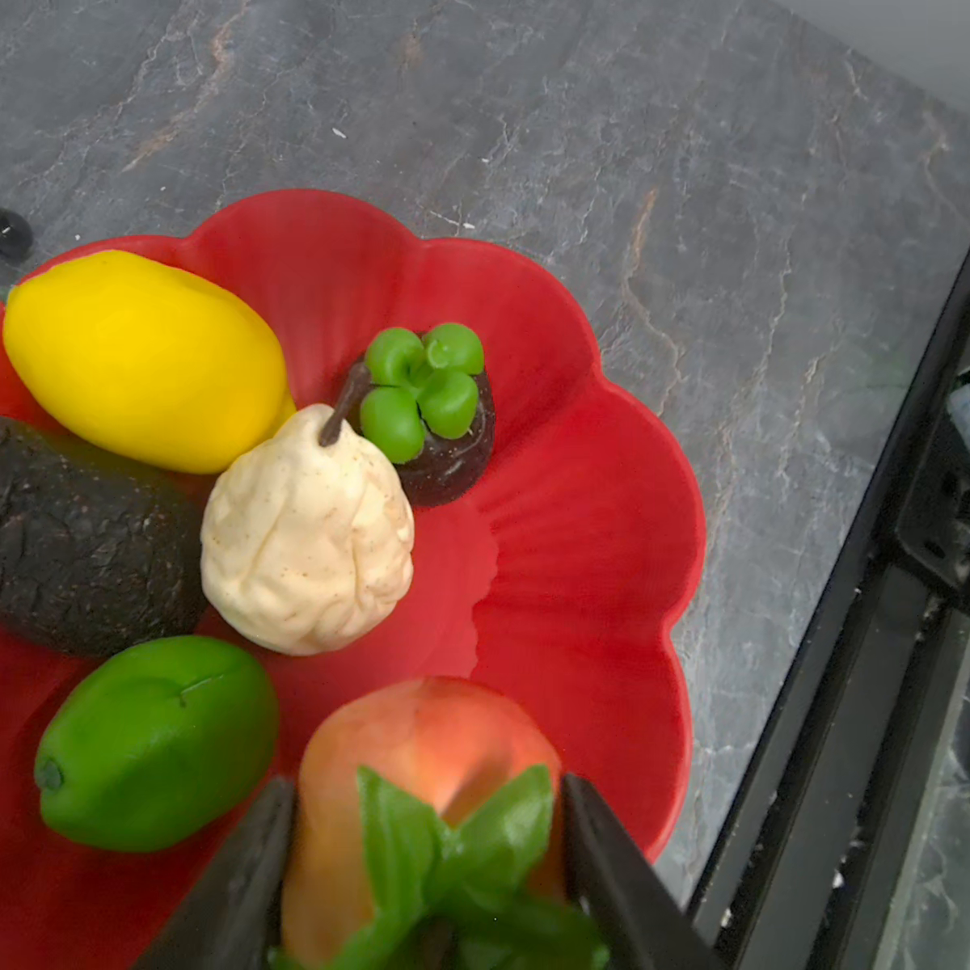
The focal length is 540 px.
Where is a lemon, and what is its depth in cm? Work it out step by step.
Position in the image: (141, 361)
Edges: (118, 453), (180, 269)
Apparent span = sqrt((180 - 118)^2 + (453 - 269)^2) = 194 px
Physical span ≈ 5.7 cm
Distance = focal length * physical span / apparent span = 540 * 5.7 / 194 = 15.9 cm
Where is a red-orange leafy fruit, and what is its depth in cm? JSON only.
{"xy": [416, 729], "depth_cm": 8.9}
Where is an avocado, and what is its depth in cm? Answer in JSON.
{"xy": [52, 539], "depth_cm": 14.6}
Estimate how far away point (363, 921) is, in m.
0.07
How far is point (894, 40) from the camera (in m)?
0.42
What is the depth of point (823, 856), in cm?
19.9
